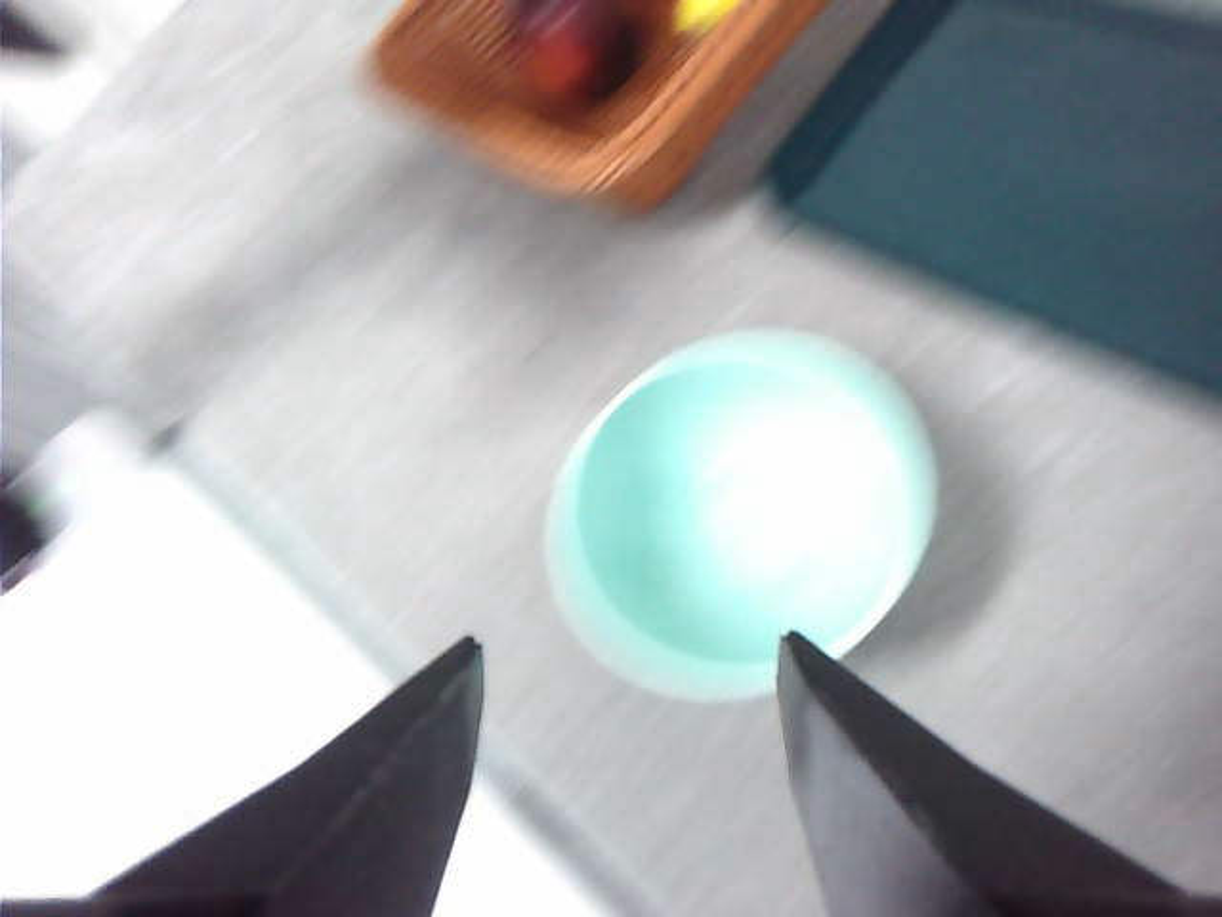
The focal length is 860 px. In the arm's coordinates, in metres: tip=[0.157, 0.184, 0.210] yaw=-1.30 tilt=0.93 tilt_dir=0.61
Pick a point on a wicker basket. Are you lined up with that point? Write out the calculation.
Wicker basket: at (443, 52)
Where the gripper would land, going straight down: (868, 807)
Gap right in the picture ≈ -0.163 m
Gap up in the picture ≈ 0.373 m
Picture right, in the arm's axes = (cos(yaw), sin(yaw)) = (cos(-1.30), sin(-1.30)) = (0.267, -0.964)
Picture up, in the arm's axes = (-sin(yaw), cos(yaw)) = (0.964, 0.267)
Move = gap right · picture right + gap up · picture up = -0.163 · (0.267, -0.964) + 0.373 · (0.964, 0.267) = (0.316, 0.257) m
Goal = tip + move = (0.157, 0.184) + (0.316, 0.257) = (0.473, 0.441) m
Length of the move = √(0.316² + 0.257²) = 0.407 m
Lined up (within 0.02 m)? 0.407 ≥ 0.02, so no
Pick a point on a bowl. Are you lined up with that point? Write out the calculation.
Bowl: at (745, 501)
Where the gripper would land, going straight down: (868, 807)
Gap right in the picture ≈ -0.031 m
Gap up in the picture ≈ 0.111 m
Picture right, in the arm's axes = (cos(yaw), sin(yaw)) = (cos(-1.30), sin(-1.30)) = (0.267, -0.964)
Picture up, in the arm's axes = (-sin(yaw), cos(yaw)) = (0.964, 0.267)
Move = gap right · picture right + gap up · picture up = -0.031 · (0.267, -0.964) + 0.111 · (0.964, 0.267) = (0.099, 0.060) m
Goal = tip + move = (0.157, 0.184) + (0.099, 0.060) = (0.256, 0.244) m
Length of the move = √(0.099² + 0.060²) = 0.116 m
Lined up (within 0.02 m)? 0.116 ≥ 0.02, so no
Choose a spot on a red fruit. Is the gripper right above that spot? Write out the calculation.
Red fruit: at (579, 46)
Where the gripper would land, going straight down: (868, 807)
Gap right in the picture ≈ -0.081 m
Gap up in the picture ≈ 0.332 m
Picture right, in the arm's axes = (cos(yaw), sin(yaw)) = (cos(-1.30), sin(-1.30)) = (0.267, -0.964)
Picture up, in the arm's axes = (-sin(yaw), cos(yaw)) = (0.964, 0.267)
Move = gap right · picture right + gap up · picture up = -0.081 · (0.267, -0.964) + 0.332 · (0.964, 0.267) = (0.298, 0.167) m
Goal = tip + move = (0.157, 0.184) + (0.298, 0.167) = (0.455, 0.351) m
Length of the move = √(0.298² + 0.167²) = 0.342 m
Lined up (within 0.02 m)? 0.342 ≥ 0.02, so no
